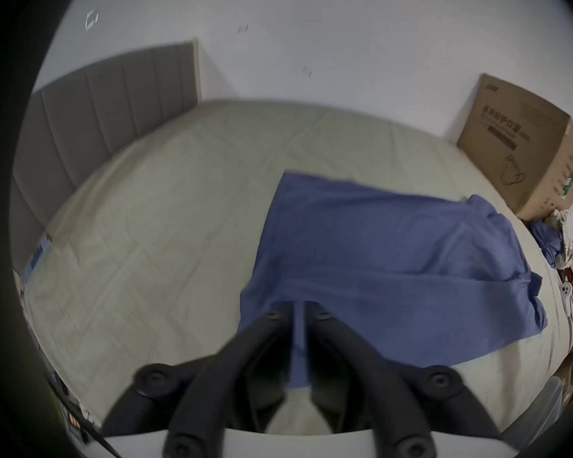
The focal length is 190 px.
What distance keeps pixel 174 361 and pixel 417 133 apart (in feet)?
3.533

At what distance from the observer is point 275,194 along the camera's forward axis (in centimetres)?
33.4

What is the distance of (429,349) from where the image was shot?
0.534 feet

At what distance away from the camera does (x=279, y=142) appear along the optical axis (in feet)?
1.553

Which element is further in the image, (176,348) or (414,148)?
(414,148)

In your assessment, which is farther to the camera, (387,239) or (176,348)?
(387,239)

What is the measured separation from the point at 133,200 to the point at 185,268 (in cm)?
22.4

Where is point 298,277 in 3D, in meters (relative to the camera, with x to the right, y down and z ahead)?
(0.015, 0.060, 0.237)

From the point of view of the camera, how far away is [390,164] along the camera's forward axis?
1.451 feet

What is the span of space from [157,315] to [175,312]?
1.02 inches

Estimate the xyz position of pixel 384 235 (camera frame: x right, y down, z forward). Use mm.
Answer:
(158, 12, 287)

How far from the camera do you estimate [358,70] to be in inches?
25.90

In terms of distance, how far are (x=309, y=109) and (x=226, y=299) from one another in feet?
2.620

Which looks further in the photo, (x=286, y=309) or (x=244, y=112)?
(x=244, y=112)

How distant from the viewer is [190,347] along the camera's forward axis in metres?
0.171

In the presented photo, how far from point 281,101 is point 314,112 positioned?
21.0 cm

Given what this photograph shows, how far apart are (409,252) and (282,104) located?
0.810m

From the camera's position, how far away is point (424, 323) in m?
0.189

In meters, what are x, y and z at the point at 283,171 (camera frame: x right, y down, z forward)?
(-0.007, -0.118, 0.384)

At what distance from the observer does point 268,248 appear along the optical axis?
26.2cm

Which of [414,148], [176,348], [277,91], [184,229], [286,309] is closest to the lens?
[286,309]

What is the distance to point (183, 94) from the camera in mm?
705

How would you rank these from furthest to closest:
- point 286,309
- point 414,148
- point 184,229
1. point 414,148
2. point 184,229
3. point 286,309
